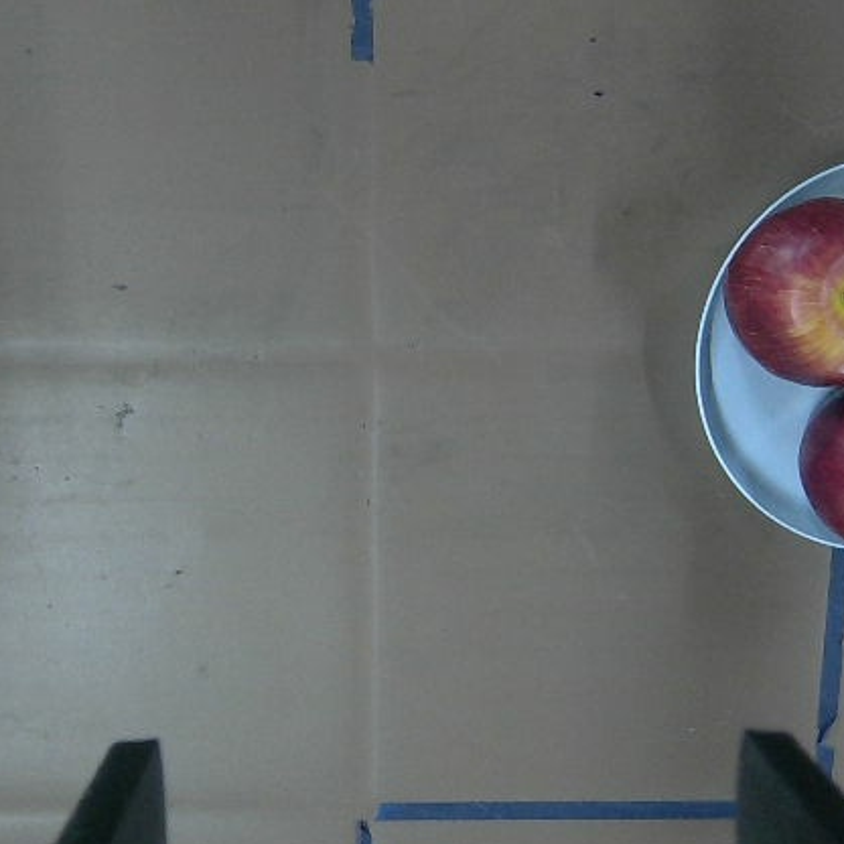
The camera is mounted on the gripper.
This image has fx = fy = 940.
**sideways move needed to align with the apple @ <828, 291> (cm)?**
17 to the right

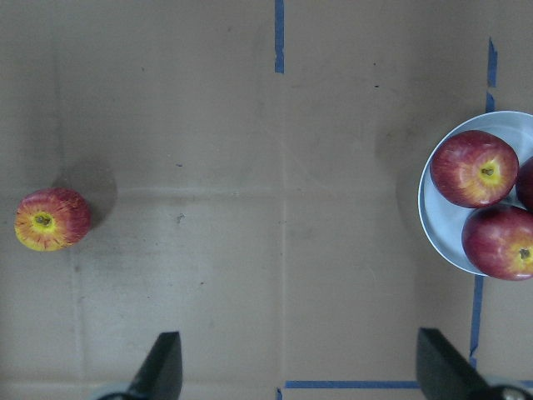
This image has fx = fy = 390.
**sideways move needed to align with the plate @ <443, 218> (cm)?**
19 to the right

